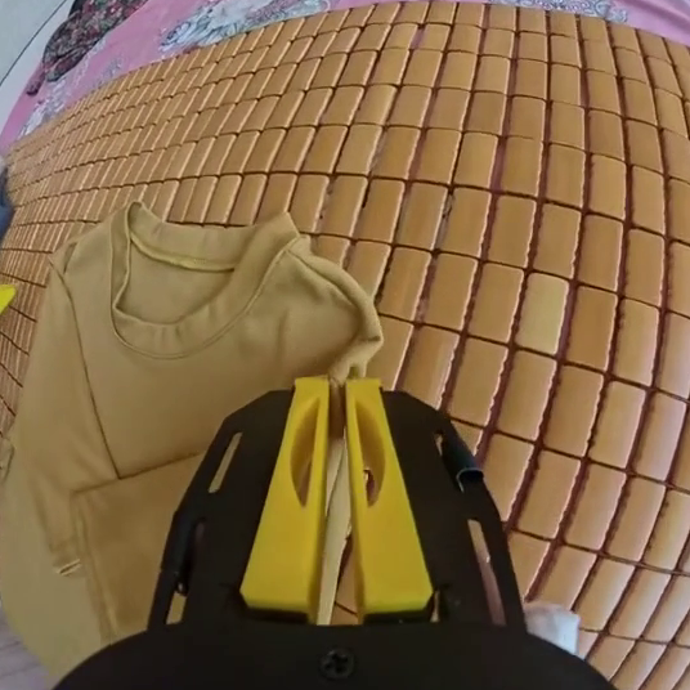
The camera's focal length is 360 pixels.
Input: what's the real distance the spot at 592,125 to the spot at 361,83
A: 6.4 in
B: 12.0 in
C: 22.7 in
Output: A
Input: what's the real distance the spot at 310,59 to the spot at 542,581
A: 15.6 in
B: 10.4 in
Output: A
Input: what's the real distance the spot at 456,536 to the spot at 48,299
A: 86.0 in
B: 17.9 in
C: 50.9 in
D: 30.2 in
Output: B
